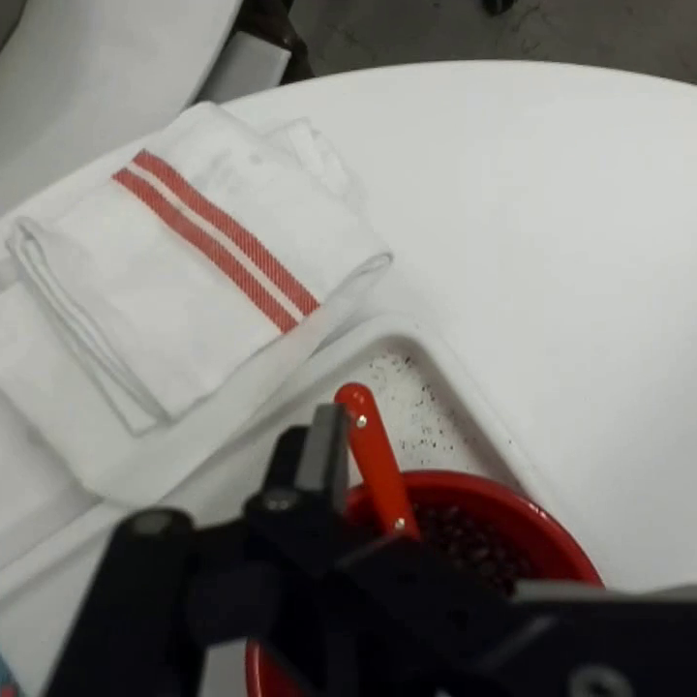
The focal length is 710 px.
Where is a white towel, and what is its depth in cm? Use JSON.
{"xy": [208, 262], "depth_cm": 35.8}
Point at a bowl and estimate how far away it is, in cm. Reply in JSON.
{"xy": [488, 501], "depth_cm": 32.9}
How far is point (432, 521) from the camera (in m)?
0.347
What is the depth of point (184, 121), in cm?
39.2
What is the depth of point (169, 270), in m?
0.358
